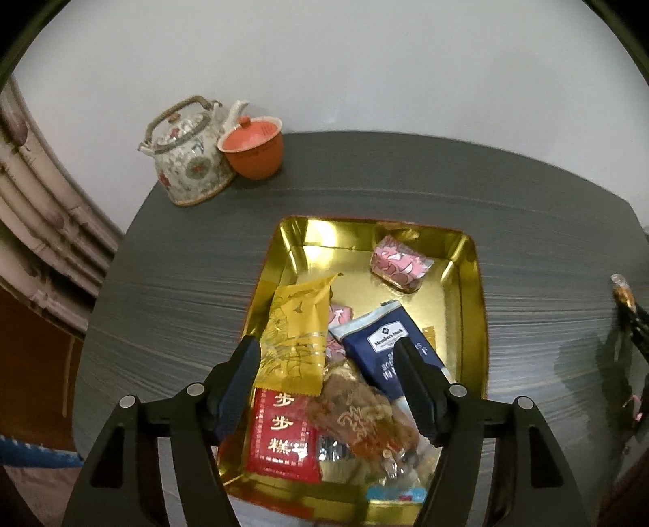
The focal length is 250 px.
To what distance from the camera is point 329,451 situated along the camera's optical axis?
137 mm

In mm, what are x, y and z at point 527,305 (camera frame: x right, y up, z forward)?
(215, -32, 200)

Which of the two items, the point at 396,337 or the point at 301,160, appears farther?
the point at 301,160

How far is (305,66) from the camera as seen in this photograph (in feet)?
0.90

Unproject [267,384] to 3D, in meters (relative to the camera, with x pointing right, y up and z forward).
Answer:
(-0.043, -0.081, 0.170)

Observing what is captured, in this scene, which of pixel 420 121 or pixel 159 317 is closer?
pixel 159 317

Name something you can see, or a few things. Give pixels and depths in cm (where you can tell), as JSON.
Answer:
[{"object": "blue packet", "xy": [390, 345]}, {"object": "red packet", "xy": [284, 438], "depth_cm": 16.2}, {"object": "yellow foil packet", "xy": [296, 345], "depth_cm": 16.5}, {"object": "gold rectangular tin", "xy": [473, 284], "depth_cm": 18.3}]

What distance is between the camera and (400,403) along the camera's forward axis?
0.465 feet

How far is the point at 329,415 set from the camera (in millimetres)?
132

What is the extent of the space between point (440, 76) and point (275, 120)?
254 mm

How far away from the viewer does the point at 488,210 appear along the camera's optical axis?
0.26 metres

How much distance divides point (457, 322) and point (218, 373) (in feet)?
0.66

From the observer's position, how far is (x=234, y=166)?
0.962ft

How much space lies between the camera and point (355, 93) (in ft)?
1.01

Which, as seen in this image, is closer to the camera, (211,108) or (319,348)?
(319,348)

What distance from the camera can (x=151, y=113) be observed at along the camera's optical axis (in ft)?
1.07

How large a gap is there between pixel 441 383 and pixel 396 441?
6.9 cm

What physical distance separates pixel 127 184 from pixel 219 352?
2.028 feet
